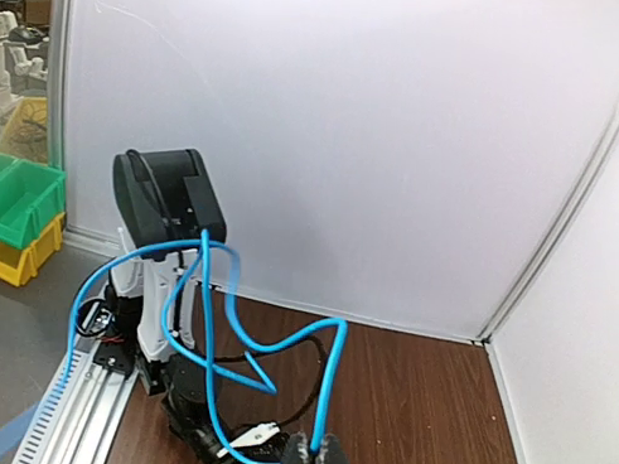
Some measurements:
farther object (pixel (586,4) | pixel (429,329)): pixel (429,329)
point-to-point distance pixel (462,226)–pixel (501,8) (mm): 421
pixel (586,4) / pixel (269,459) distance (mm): 830
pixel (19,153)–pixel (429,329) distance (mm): 1004
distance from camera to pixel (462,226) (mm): 813
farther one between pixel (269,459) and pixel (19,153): pixel (19,153)
